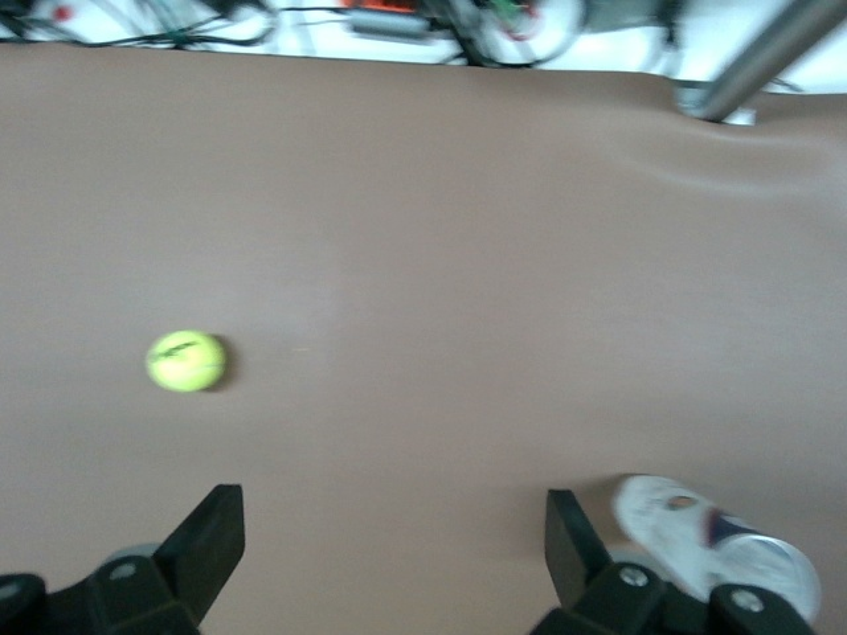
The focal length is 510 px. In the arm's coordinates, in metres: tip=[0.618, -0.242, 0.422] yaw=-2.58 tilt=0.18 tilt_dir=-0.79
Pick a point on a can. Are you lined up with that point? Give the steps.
Can: at (715, 544)
Where the gripper would land: (435, 411)
Offset right in the image ≈ 0.226 m
Offset up in the image ≈ -0.096 m
Image right, in the arm's axes = (cos(yaw), sin(yaw)) = (cos(-2.58), sin(-2.58)) = (-0.846, -0.533)
Image up, in the arm's axes = (-sin(yaw), cos(yaw)) = (0.533, -0.846)
Move = offset right × image right + offset up × image up = 0.226 × (-0.846, -0.533) + (-0.096) × (0.533, -0.846) = (-0.242, -0.039) m
New position = tip + move = (0.618, -0.242) + (-0.242, -0.039) = (0.376, -0.281) m
Length of the move = √((-0.242)² + (-0.039)²) = 0.245 m
Lined up (within 0.02 m)? 0.245 ≥ 0.02, so no
